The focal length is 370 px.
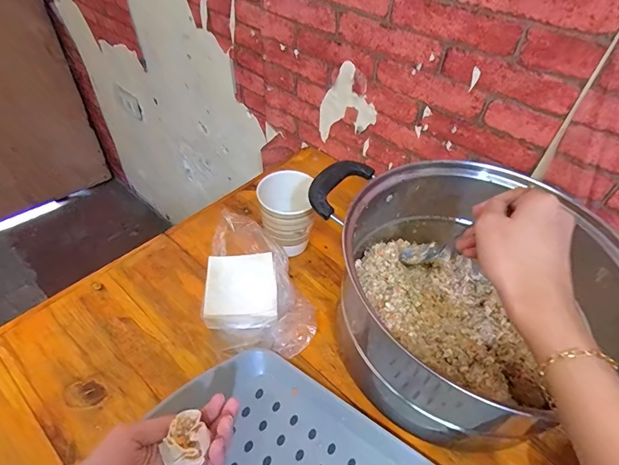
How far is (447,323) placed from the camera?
0.403 metres

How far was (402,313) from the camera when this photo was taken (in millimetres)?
417

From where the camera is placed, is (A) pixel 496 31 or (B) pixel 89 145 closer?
(A) pixel 496 31

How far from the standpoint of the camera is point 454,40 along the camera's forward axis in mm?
415

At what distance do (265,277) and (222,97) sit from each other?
20.73 inches

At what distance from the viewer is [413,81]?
0.472 metres

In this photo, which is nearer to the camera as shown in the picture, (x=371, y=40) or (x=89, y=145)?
(x=371, y=40)

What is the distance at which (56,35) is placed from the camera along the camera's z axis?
112.1cm

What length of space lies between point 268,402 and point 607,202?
41.0cm

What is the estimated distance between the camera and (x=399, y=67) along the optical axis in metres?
0.475

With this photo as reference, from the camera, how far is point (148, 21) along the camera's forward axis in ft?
2.653

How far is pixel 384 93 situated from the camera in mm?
509

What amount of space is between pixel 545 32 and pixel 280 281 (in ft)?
1.182

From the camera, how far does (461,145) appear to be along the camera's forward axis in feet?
1.575

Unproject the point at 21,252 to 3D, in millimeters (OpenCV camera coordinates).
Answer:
(-1030, 72, 1313)

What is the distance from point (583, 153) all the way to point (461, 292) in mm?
195

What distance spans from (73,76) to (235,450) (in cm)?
138.6

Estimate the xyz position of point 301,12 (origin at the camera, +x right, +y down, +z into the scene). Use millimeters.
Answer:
(-11, -305, 520)

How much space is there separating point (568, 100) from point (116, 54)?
1.094 m

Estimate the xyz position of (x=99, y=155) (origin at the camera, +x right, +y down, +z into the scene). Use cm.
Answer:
(-86.3, -31.4, 151.9)

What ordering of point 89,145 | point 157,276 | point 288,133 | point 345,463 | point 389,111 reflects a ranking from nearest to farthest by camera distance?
1. point 345,463
2. point 157,276
3. point 389,111
4. point 288,133
5. point 89,145

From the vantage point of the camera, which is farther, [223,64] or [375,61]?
[223,64]

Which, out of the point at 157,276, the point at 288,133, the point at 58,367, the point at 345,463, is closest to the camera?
the point at 345,463
